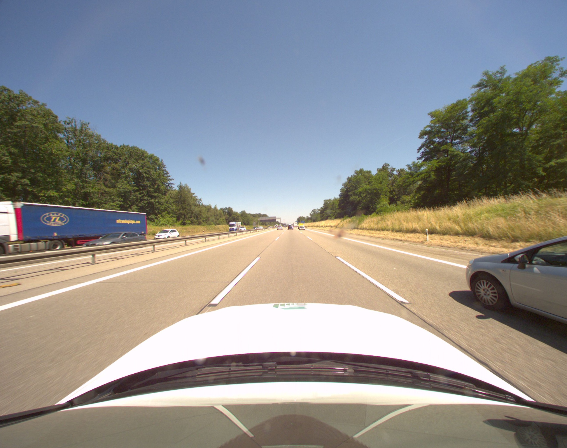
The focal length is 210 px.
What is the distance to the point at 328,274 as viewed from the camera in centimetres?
635

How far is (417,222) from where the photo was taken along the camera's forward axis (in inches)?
824

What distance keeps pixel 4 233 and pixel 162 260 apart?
15.1m

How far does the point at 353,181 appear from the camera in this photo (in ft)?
258

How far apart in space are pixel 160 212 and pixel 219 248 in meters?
61.0

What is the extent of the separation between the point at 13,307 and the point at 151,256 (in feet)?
23.3

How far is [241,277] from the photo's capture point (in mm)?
6178

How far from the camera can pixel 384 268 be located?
7.19m

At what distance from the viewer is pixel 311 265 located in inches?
305

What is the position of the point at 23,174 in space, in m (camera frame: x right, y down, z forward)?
(-43.37, -7.75, 34.82)

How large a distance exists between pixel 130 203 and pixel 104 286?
202 ft

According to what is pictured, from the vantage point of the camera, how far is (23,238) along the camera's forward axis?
15.7 m

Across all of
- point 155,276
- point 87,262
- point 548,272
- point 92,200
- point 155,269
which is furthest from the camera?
point 92,200

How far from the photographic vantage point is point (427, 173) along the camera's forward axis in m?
30.3

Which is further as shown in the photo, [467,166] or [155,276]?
[467,166]

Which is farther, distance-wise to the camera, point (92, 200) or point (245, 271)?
point (92, 200)

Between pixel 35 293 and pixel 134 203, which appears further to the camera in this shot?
pixel 134 203

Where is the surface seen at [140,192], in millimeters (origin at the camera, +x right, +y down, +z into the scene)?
(-40745, -8218, 59025)

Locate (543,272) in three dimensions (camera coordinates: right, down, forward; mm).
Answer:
(3634, 691, 3012)

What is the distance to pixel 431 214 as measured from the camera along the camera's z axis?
2027 cm

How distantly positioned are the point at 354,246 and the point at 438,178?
2855 cm

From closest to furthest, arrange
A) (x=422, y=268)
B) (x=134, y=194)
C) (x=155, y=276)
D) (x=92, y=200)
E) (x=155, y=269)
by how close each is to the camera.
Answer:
(x=155, y=276)
(x=422, y=268)
(x=155, y=269)
(x=92, y=200)
(x=134, y=194)

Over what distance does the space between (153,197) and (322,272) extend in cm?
7790
